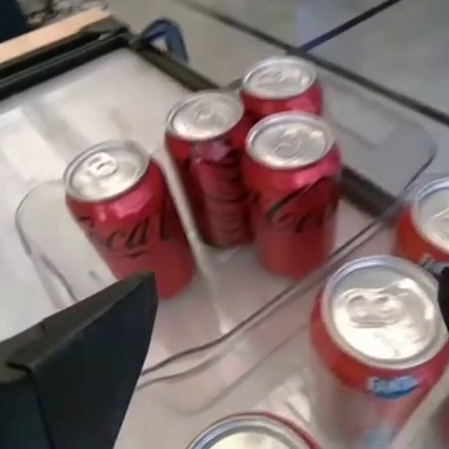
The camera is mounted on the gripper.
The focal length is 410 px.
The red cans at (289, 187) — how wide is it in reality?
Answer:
55 mm
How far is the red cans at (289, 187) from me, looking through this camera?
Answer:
246 mm
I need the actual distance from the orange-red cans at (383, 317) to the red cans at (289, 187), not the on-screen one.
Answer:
99 mm
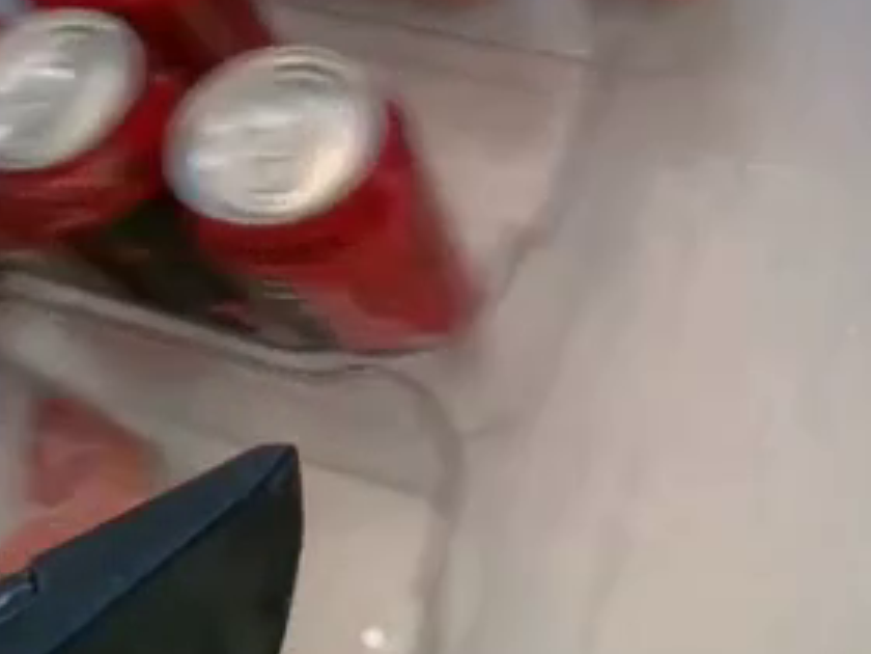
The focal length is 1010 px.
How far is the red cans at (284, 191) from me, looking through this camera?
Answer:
251 mm
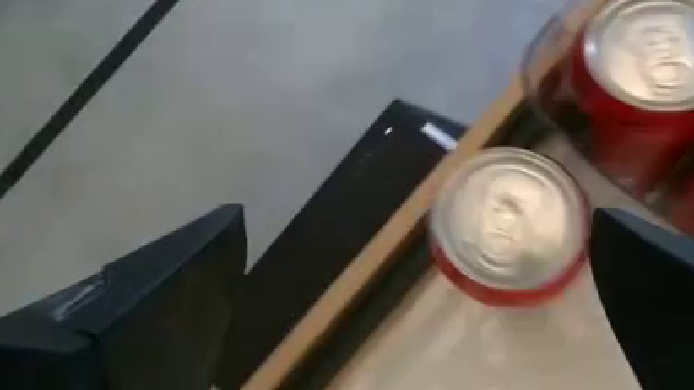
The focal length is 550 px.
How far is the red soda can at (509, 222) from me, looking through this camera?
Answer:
206 mm
